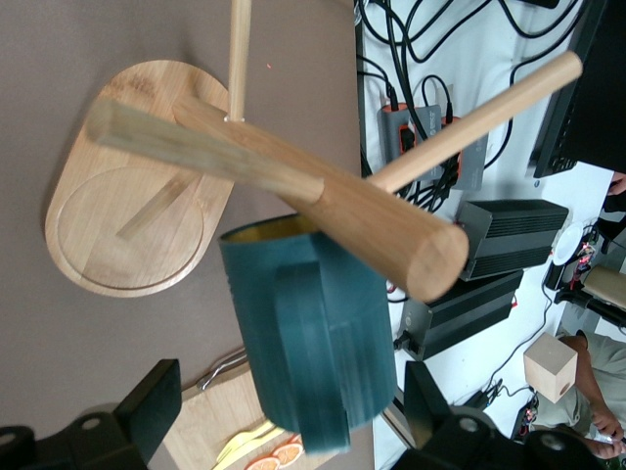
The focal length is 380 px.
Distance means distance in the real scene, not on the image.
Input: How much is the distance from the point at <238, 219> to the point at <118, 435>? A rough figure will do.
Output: The vector from the point at <238, 219> to the point at <118, 435> has a length of 31 cm.
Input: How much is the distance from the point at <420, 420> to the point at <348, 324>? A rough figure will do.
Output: The vector from the point at <420, 420> to the point at <348, 324> has a length of 5 cm.
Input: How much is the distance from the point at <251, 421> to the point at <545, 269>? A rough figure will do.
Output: The vector from the point at <251, 421> to the point at <545, 269> has a length of 77 cm.
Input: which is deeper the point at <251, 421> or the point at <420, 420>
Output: As for the point at <251, 421> and the point at <420, 420>, the farther away is the point at <251, 421>.
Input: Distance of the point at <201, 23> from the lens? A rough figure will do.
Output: Along the camera's viewing axis, the point at <201, 23> is 31 cm out.
